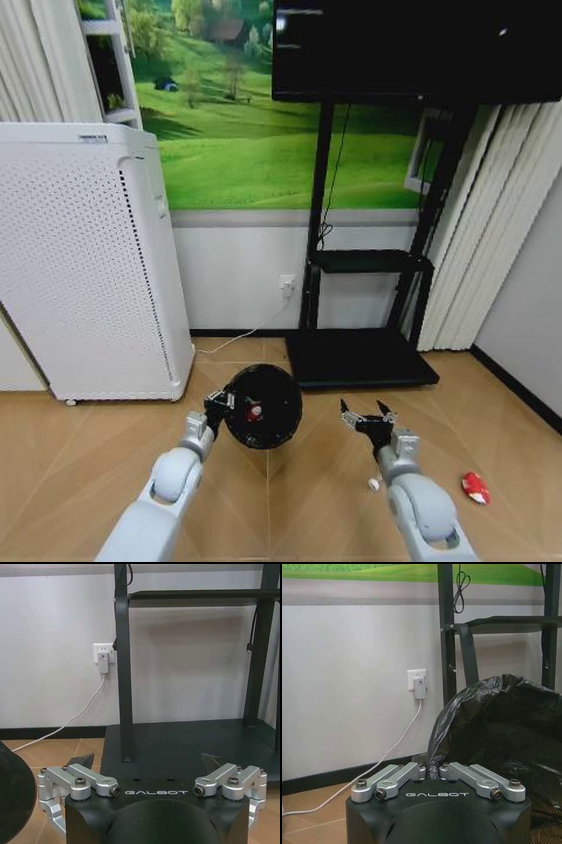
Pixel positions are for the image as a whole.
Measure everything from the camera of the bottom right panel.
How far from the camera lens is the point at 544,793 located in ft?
0.89

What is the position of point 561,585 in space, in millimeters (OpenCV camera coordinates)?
(639, -544, 1059)

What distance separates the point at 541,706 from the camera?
25.8 centimetres

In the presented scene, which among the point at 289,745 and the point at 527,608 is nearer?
the point at 289,745

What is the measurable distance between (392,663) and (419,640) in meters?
0.15

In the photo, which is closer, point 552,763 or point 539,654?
point 552,763

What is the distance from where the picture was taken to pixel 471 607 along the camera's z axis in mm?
1002

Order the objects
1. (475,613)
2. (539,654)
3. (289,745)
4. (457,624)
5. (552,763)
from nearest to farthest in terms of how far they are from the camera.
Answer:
(552,763), (457,624), (289,745), (475,613), (539,654)

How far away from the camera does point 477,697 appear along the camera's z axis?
21.6 centimetres

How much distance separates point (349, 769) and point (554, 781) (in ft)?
2.68

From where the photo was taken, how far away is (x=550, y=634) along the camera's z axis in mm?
1017

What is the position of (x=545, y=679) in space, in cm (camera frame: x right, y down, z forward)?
(57.5, -11.2, 106.8)

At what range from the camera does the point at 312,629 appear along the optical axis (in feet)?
2.66

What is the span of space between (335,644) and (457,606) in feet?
1.71

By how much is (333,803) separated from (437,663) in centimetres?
67.9

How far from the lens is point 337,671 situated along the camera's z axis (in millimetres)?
861

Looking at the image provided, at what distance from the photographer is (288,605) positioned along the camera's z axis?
0.77m
